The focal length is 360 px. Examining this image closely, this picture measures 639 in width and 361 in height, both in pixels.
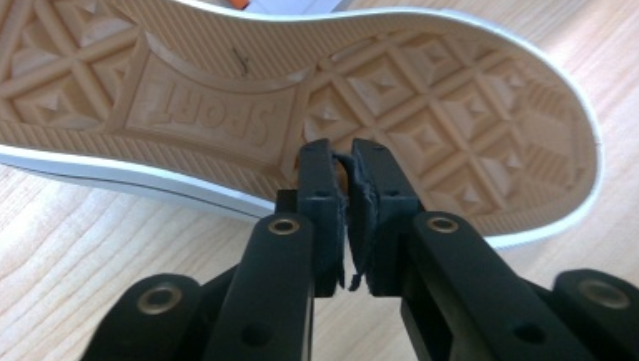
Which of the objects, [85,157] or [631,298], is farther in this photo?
[85,157]

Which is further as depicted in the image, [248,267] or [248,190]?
[248,190]

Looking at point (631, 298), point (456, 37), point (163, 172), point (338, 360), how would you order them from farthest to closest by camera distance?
point (338, 360) → point (456, 37) → point (163, 172) → point (631, 298)

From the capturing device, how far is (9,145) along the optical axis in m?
0.111

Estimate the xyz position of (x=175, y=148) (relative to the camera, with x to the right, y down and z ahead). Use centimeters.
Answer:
(-4.3, -0.9, 10.8)

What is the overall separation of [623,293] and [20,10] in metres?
0.159

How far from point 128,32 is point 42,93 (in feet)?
0.102

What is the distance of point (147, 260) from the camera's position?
18.0cm

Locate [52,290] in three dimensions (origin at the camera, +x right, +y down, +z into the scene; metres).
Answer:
(-0.135, 0.055, 0.180)

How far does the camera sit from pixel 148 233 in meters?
0.180

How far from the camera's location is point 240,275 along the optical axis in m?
0.063

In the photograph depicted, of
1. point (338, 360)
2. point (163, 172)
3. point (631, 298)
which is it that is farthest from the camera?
point (338, 360)

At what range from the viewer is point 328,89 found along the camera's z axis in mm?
125

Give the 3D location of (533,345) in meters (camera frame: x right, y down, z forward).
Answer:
(0.029, 0.023, 0.049)

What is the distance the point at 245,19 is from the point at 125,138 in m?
0.054

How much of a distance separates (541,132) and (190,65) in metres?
0.124

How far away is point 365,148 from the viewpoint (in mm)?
106

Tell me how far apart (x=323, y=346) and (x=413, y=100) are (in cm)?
12.7

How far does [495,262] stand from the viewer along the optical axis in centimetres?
6.6

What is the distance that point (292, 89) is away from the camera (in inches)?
4.91

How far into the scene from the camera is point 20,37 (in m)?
0.103

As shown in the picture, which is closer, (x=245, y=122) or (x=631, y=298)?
(x=631, y=298)

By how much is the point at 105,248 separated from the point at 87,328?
0.136 feet
